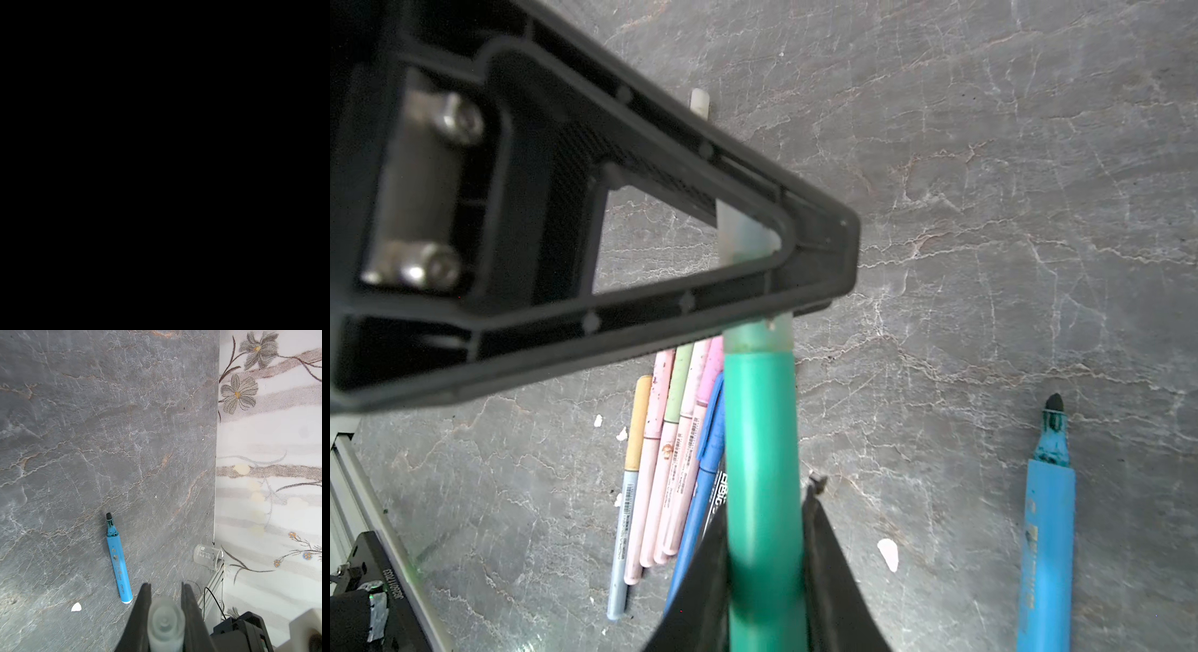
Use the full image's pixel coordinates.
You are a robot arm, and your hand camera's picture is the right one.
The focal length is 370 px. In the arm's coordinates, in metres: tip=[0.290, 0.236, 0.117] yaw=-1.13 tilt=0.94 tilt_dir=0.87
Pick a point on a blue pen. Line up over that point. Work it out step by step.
Blue pen: pixel (1046, 537)
Spot straight below the gripper: (869, 492)
Offset right in the picture ≈ 0.066 m
Offset up in the picture ≈ -0.011 m
Picture right, in the arm's axes = (cos(yaw), sin(yaw)) = (cos(-1.13), sin(-1.13)) = (0.427, -0.904)
Picture up, in the arm's axes = (-sin(yaw), cos(yaw)) = (0.904, 0.427)
Move = offset right × picture right + offset up × picture up = 0.066 × (0.427, -0.904) + (-0.011) × (0.904, 0.427) = (0.018, -0.064) m
Goal = tip + move = (0.290, 0.236) + (0.018, -0.064) = (0.308, 0.172) m
Distance to move = √(0.018² + (-0.064)²) = 0.066 m
Lined up before moving (within 0.02 m)? 0.066 ≥ 0.02, so no
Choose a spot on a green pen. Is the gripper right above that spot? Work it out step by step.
Green pen: pixel (761, 451)
Spot straight below the gripper: (869, 492)
Offset right in the picture ≈ 0.015 m, after correcting for the viewing angle (in raw pixels, the point is left of the landing spot)
Offset up in the picture ≈ 0.016 m
Picture right, in the arm's axes = (cos(yaw), sin(yaw)) = (cos(-1.13), sin(-1.13)) = (0.427, -0.904)
Picture up, in the arm's axes = (-sin(yaw), cos(yaw)) = (0.904, 0.427)
Move = offset right × picture right + offset up × picture up = 0.015 × (0.427, -0.904) + 0.016 × (0.904, 0.427) = (0.021, -0.007) m
Goal = tip + move = (0.290, 0.236) + (0.021, -0.007) = (0.311, 0.229) m
Distance to move = √(0.021² + (-0.007)²) = 0.022 m
Lined up (within 0.02 m)? 0.022 ≥ 0.02, so no
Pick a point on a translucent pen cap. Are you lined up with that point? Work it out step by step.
Translucent pen cap: pixel (748, 237)
Spot straight below the gripper: (869, 492)
Offset right in the picture ≈ 0.019 m, after correcting for the viewing angle (in raw pixels, the point is left of the landing spot)
Offset up in the picture ≈ 0.053 m
Picture right, in the arm's axes = (cos(yaw), sin(yaw)) = (cos(-1.13), sin(-1.13)) = (0.427, -0.904)
Picture up, in the arm's axes = (-sin(yaw), cos(yaw)) = (0.904, 0.427)
Move = offset right × picture right + offset up × picture up = 0.019 × (0.427, -0.904) + 0.053 × (0.904, 0.427) = (0.056, 0.005) m
Goal = tip + move = (0.290, 0.236) + (0.056, 0.005) = (0.346, 0.241) m
Distance to move = √(0.056² + 0.005²) = 0.056 m
Lined up (within 0.02 m)? 0.056 ≥ 0.02, so no
